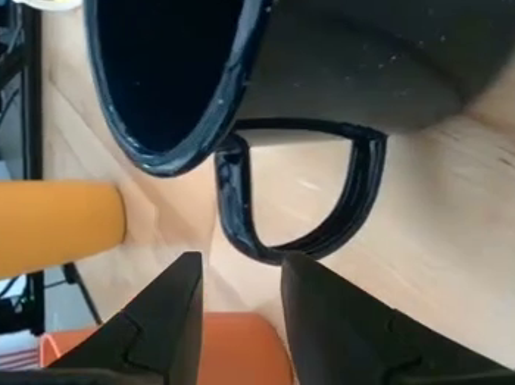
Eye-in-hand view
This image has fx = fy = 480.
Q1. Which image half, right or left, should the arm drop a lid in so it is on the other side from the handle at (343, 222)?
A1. left

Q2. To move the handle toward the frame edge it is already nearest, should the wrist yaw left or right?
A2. left

